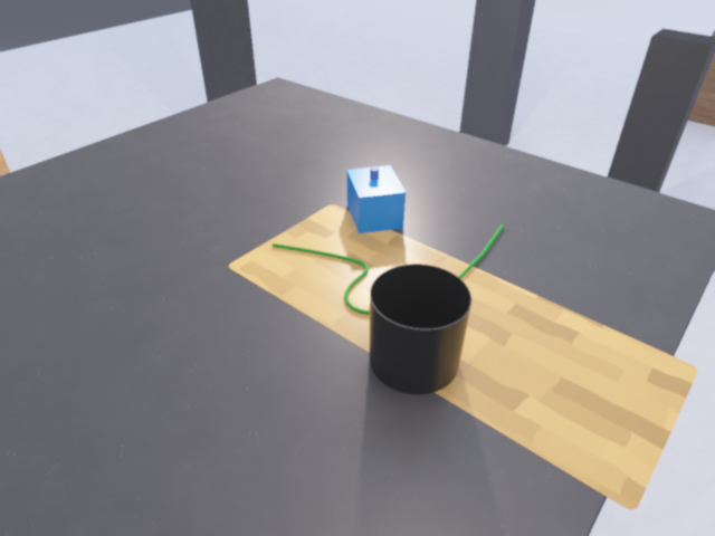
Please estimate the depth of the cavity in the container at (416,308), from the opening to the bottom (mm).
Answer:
90
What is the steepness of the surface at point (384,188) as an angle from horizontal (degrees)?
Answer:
1
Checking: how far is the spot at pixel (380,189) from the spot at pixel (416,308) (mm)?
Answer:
219
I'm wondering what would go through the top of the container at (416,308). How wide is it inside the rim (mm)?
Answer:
96
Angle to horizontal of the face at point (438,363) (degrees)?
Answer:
89
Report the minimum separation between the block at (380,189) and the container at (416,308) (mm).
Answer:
198
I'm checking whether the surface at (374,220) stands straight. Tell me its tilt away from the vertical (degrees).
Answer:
0
